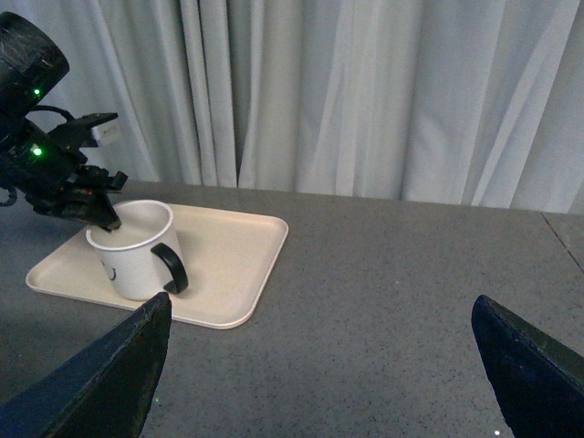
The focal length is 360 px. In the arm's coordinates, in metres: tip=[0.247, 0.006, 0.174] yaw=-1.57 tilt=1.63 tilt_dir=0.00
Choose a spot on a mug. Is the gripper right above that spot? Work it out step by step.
Mug: pixel (140, 255)
Spot straight below the gripper: below the picture
Offset right in the picture ≈ -0.174 m
Offset up in the picture ≈ 0.254 m
Picture right, in the arm's axes = (cos(yaw), sin(yaw)) = (cos(-1.57), sin(-1.57)) = (0.001, -1.000)
Picture up, in the arm's axes = (-sin(yaw), cos(yaw)) = (1.000, 0.001)
Move = offset right × picture right + offset up × picture up = -0.174 × (0.001, -1.000) + 0.254 × (1.000, 0.001) = (0.254, 0.174) m
New position = tip + move = (0.247, 0.006) + (0.254, 0.174) = (0.501, 0.180) m
Distance to move = √(0.254² + 0.174²) = 0.308 m
Lined up (within 0.02 m)? 0.308 ≥ 0.02, so no
